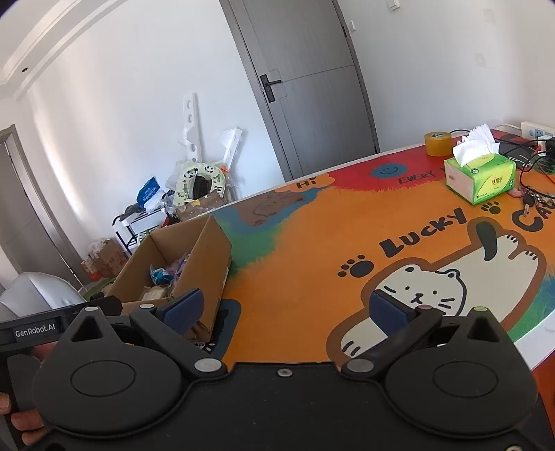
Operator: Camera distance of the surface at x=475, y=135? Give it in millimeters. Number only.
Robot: 372
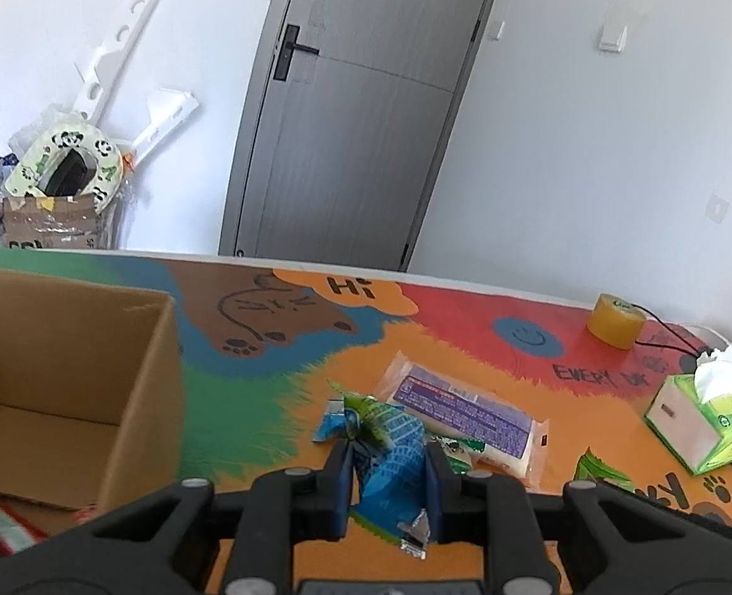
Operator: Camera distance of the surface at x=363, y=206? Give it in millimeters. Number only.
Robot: 2034
